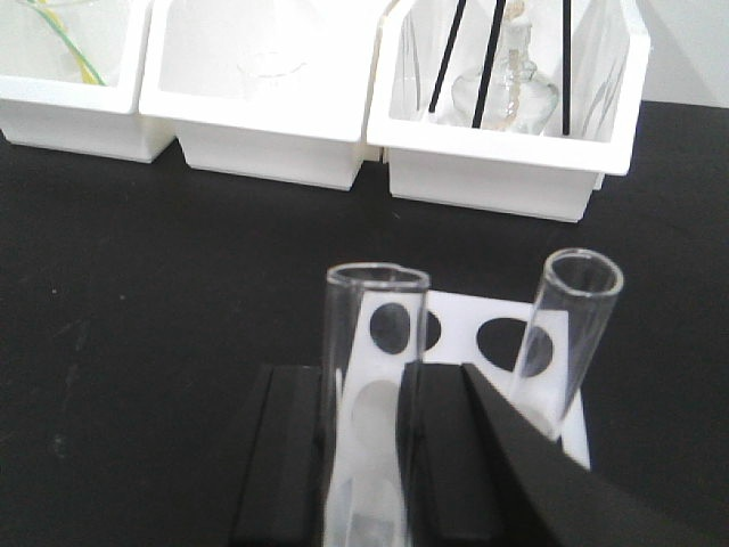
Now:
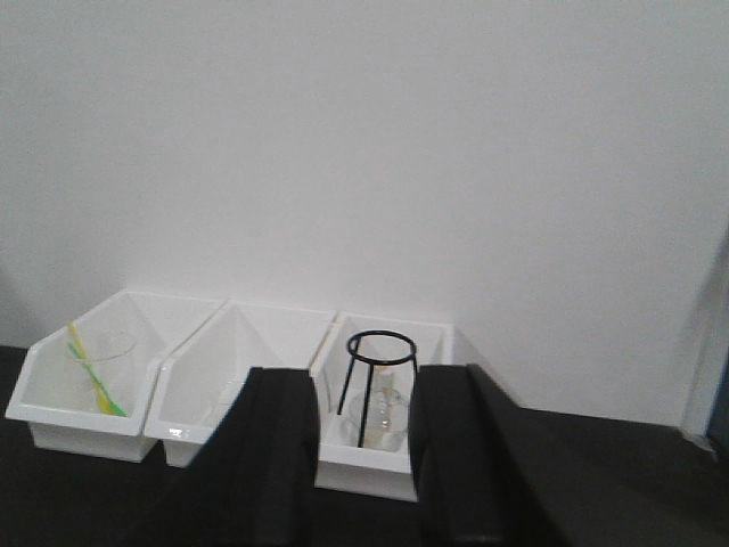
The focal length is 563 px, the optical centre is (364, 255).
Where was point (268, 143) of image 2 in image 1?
out of view
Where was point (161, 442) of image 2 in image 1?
[175, 136]
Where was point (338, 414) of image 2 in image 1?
[431, 111]
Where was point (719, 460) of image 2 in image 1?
out of view
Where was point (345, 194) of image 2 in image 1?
out of view
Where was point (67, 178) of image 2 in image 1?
out of view
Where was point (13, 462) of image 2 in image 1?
out of view
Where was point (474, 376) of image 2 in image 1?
on the gripper
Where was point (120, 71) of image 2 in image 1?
out of view
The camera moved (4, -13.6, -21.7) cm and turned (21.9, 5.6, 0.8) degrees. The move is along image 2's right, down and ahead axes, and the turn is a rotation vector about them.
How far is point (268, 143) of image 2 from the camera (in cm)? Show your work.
In image 1: out of view, so can't triangulate
Depth ≈ 71.9 cm
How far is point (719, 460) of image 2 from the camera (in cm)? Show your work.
In image 1: out of view, so can't triangulate
Depth ≈ 68.6 cm
